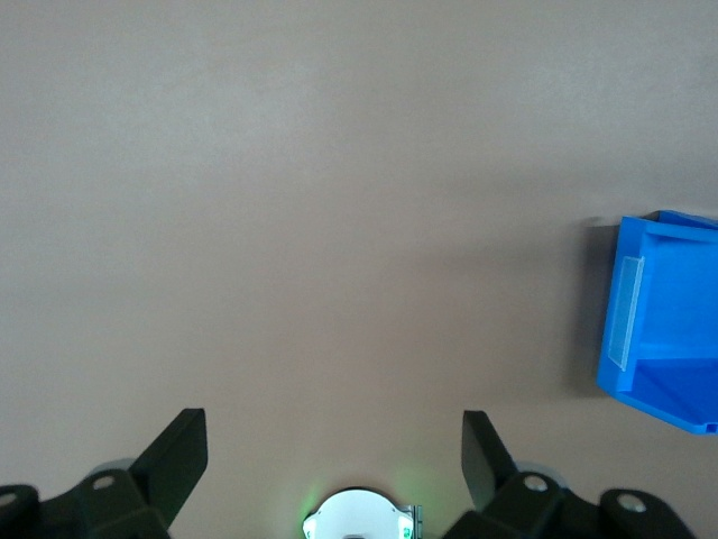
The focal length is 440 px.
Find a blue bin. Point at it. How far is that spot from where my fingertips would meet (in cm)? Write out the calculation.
Where the fingertips would meet: at (335, 438), depth ~ 16.4 cm
Blue bin: at (659, 350), depth ~ 62.8 cm
Forward = object depth - fingertip depth = 62.8 - 16.4 = 46.4 cm
Right of the fingertips ~ 44.3 cm
Down from the fingertips ~ 4.9 cm
Straight-line distance = sqrt(forward**2 + right**2 + down**2) = sqrt(46.4**2 + 44.3**2 + 4.9**2) = 64.3 cm
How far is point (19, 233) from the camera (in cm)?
62.5
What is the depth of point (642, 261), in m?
0.529
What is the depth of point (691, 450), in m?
0.673
